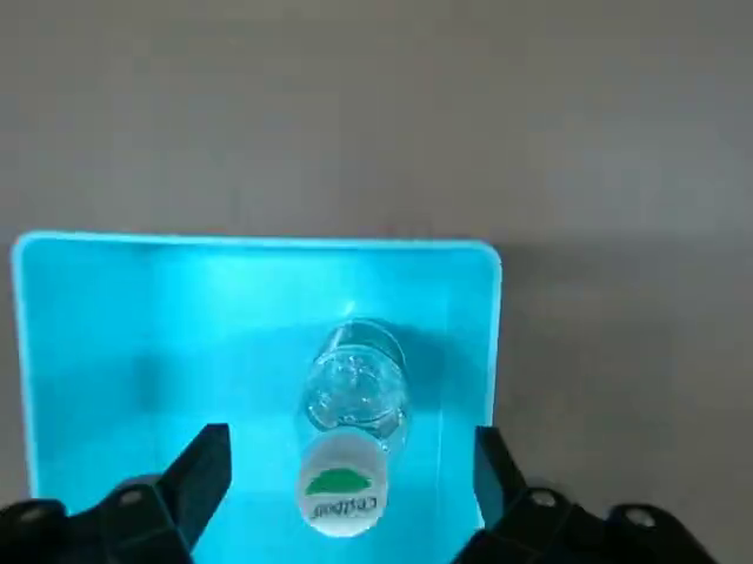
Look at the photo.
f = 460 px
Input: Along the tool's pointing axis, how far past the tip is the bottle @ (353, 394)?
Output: 50 millimeters
